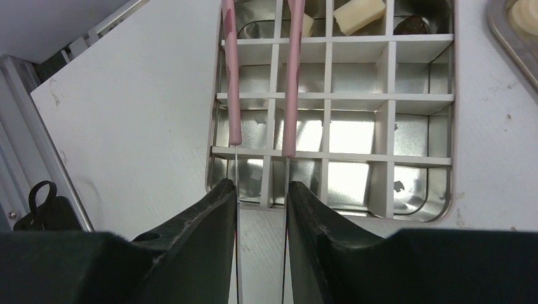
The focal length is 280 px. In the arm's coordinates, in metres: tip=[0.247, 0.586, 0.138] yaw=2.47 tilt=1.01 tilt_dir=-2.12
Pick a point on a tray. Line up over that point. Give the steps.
Tray: at (393, 68)
Spot straight below the gripper: (286, 185)
Offset right in the picture ≈ 0.087 m
Offset up in the picture ≈ 0.087 m
Picture right, in the arm's axes = (cos(yaw), sin(yaw)) = (cos(2.47), sin(2.47)) = (-0.783, 0.622)
Picture up, in the arm's axes = (-sin(yaw), cos(yaw)) = (-0.622, -0.783)
Move = offset right × picture right + offset up × picture up = 0.087 × (-0.783, 0.622) + 0.087 × (-0.622, -0.783) = (-0.122, -0.014) m
Target = tip + move = (0.247, 0.586) + (-0.122, -0.014) = (0.125, 0.572) m
Distance to move = √((-0.122)² + (-0.014)²) = 0.123 m
Lined up before the move (within 0.02 m)? 0.123 ≥ 0.02, so no
